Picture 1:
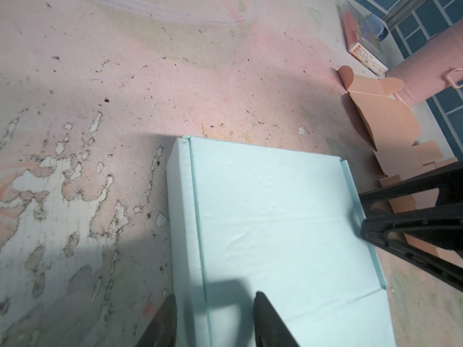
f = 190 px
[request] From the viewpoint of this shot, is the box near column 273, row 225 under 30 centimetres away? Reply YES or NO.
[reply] YES
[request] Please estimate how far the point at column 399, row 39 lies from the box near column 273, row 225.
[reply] Best guess: 87.9 centimetres.
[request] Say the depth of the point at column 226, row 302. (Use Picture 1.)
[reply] Roughly 8.8 centimetres.
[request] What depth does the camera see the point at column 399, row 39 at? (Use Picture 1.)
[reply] I'd estimate 70.7 centimetres.
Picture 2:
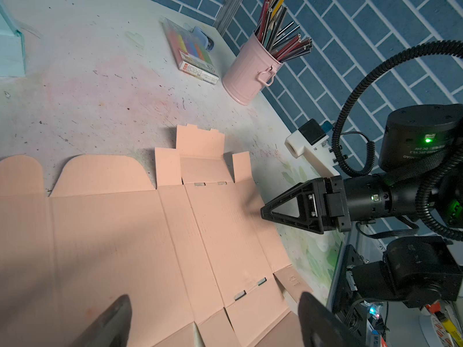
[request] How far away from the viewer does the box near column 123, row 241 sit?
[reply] Maybe 17.8 centimetres.
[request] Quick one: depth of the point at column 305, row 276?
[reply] 33.1 centimetres from the camera.
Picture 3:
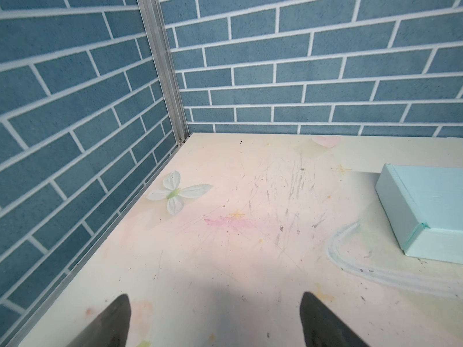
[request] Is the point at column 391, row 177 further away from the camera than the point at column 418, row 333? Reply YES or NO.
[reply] YES
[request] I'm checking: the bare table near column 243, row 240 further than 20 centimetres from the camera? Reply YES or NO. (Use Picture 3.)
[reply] YES
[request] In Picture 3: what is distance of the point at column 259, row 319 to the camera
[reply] 18.5 centimetres, roughly.
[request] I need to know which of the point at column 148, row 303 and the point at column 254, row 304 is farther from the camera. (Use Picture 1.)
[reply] The point at column 148, row 303 sits farther back.
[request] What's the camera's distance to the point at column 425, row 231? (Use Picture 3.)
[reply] I'd say 20.5 centimetres.
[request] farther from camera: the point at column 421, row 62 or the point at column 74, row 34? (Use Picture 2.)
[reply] Looks like the point at column 421, row 62.
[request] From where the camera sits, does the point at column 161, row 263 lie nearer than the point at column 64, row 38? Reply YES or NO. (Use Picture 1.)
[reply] YES
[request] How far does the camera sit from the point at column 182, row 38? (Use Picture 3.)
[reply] 45.3 centimetres, roughly.
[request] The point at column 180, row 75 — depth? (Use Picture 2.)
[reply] Roughly 40.4 centimetres.
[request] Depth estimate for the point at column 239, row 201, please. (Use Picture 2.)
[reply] Somewhere near 31.8 centimetres.
